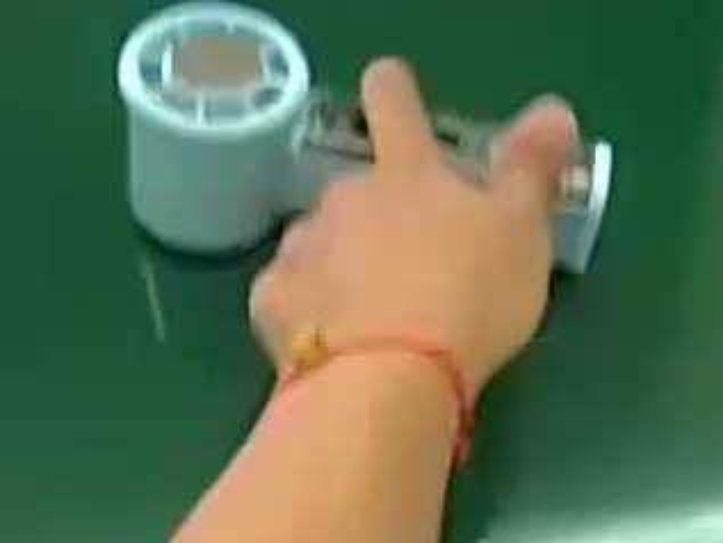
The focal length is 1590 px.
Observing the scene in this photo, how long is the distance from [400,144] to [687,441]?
101.0 centimetres

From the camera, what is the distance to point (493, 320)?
40.9 centimetres

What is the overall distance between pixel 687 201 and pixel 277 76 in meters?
0.982

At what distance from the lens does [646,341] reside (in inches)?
56.32

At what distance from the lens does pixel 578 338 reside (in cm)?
145.2

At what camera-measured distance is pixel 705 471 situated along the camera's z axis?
4.656 ft

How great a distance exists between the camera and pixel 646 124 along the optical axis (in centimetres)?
144.1

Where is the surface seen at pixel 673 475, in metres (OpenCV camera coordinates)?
(0.282, 0.184, 1.435)

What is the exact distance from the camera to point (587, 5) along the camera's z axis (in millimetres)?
1458

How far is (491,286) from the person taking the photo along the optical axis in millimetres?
419

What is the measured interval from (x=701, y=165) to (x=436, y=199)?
3.302 feet

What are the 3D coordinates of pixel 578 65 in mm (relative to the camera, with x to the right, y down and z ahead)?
(200, -190, 1476)

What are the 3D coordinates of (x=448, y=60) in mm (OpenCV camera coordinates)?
(82, -200, 1519)

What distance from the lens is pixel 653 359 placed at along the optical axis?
4.697 ft

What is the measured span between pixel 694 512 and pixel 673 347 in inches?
5.93

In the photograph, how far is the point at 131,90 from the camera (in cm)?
48.3
